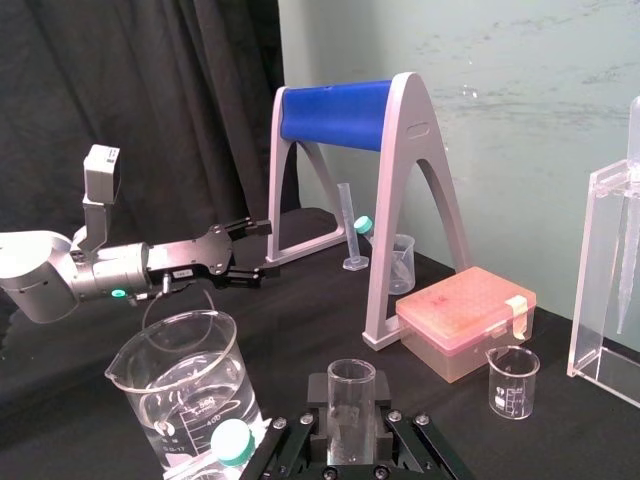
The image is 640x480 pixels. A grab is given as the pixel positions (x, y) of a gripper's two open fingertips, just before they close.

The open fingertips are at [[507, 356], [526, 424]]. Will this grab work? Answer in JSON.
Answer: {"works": true}

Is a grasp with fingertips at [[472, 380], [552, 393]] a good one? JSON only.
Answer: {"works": true}

